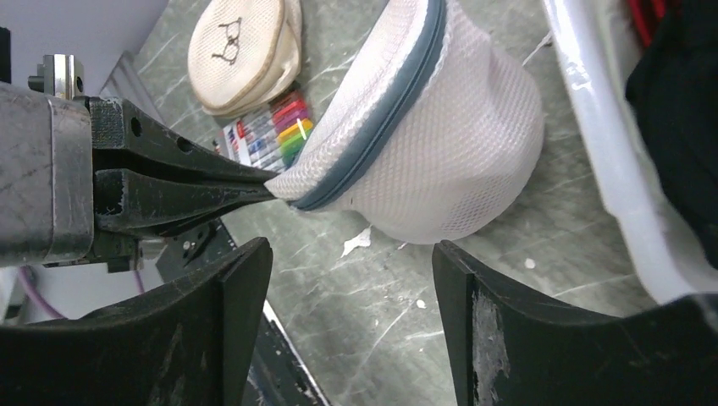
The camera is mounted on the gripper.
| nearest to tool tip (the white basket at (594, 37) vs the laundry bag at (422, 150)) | the laundry bag |
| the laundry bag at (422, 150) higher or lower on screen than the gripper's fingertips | higher |
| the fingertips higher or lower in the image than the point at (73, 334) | higher |
